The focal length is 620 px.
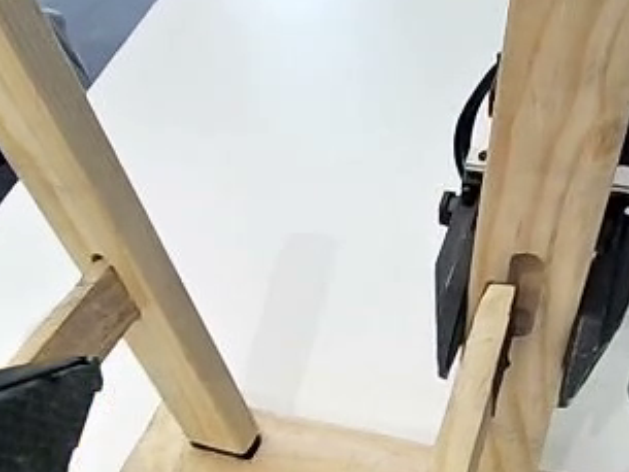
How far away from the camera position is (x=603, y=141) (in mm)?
161

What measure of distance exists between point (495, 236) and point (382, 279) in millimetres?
212

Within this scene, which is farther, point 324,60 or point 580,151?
point 324,60

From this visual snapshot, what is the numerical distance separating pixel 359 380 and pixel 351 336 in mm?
32

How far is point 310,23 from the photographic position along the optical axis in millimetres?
626

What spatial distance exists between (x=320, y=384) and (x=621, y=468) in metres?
0.165

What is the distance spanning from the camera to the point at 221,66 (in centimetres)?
61.0

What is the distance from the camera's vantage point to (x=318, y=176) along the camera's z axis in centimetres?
47.6

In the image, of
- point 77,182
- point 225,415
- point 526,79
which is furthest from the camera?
point 225,415

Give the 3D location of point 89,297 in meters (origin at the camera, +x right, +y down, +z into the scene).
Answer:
(-0.082, 0.024, 0.238)

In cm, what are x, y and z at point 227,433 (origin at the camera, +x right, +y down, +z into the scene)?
(-4.4, 9.9, 30.7)

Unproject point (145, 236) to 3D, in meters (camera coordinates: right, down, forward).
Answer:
(-0.062, 0.001, 0.243)

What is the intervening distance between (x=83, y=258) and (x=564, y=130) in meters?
0.177

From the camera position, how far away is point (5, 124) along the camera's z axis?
21.7 cm

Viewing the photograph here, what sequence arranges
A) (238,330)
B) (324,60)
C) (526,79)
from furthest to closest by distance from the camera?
(324,60) → (238,330) → (526,79)

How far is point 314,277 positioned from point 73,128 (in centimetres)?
21.7

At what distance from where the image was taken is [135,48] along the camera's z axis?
67.0 cm

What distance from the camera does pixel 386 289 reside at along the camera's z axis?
0.387 m

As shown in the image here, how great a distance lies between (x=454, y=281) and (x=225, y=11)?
53.4cm

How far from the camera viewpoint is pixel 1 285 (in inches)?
18.79

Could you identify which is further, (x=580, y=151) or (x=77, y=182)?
(x=77, y=182)

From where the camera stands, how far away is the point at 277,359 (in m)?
0.371

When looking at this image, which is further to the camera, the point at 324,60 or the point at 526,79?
the point at 324,60
